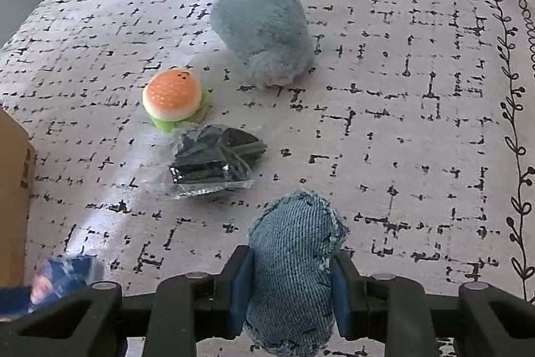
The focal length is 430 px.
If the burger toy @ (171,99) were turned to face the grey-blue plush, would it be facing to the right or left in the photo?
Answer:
right
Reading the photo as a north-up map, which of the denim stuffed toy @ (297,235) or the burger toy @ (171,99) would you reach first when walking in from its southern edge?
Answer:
the denim stuffed toy
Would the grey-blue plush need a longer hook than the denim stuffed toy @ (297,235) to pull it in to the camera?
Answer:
yes
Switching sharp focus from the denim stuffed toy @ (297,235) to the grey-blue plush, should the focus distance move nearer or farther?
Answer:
farther
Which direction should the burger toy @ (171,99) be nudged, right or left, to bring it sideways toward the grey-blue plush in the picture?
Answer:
right
